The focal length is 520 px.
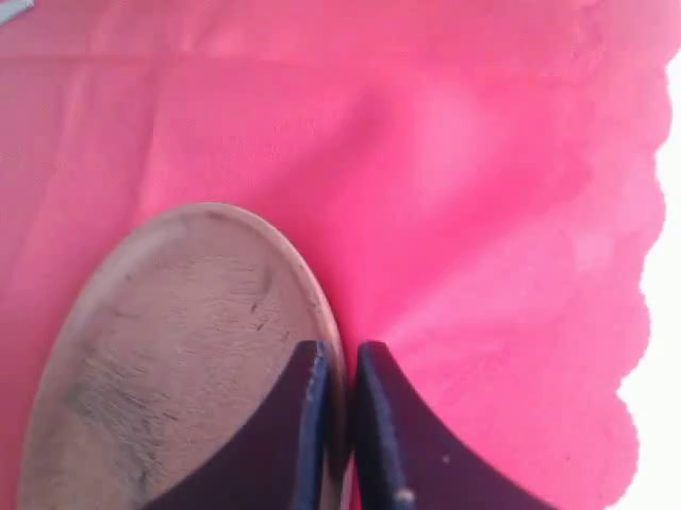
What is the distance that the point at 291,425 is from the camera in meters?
0.081

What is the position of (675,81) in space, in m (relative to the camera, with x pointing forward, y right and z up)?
(0.188, 0.120, 0.054)

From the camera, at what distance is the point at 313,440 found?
8.0 centimetres

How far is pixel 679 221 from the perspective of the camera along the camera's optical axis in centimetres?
17.7

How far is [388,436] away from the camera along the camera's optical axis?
0.080 m

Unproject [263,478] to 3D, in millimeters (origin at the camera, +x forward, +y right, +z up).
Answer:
(67, -9, -31)

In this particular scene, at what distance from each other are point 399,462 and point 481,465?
1.1 cm

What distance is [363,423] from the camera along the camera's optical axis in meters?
0.102

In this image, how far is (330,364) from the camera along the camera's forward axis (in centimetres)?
11.9

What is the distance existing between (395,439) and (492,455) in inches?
4.04

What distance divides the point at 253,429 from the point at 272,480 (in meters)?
0.015

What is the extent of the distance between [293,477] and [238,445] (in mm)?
12

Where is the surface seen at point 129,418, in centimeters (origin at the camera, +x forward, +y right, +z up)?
(15.9, -6.3, -5.5)

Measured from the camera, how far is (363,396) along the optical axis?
0.101 metres

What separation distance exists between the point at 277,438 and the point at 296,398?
12mm

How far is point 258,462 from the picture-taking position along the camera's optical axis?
0.071m

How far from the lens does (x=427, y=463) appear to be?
2.81 inches
